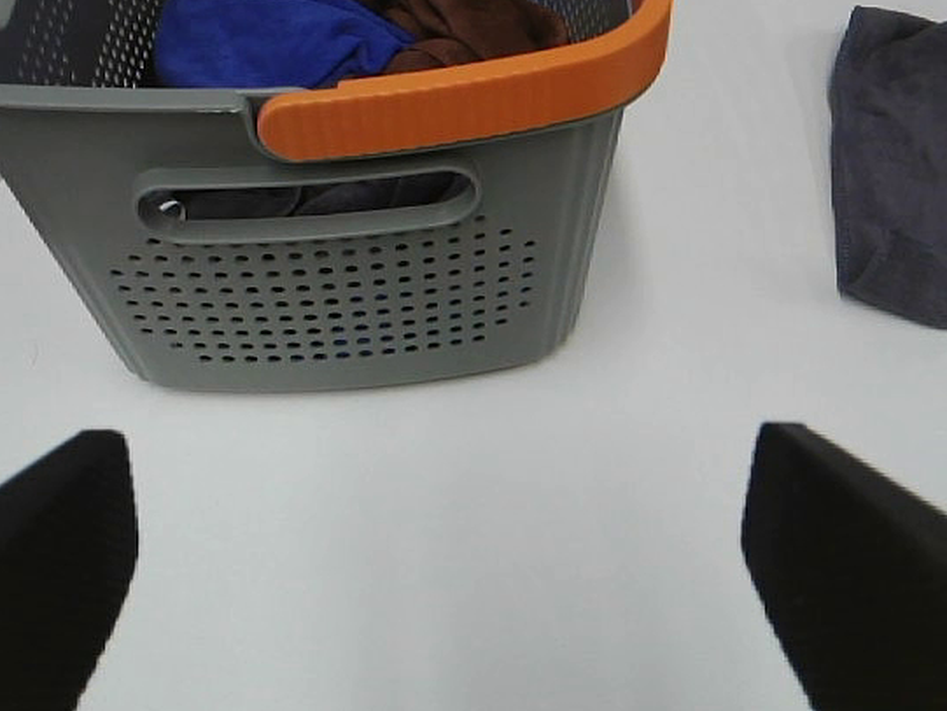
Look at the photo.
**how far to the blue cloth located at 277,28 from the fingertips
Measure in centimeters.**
40

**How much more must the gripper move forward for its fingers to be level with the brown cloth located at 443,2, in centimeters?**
39

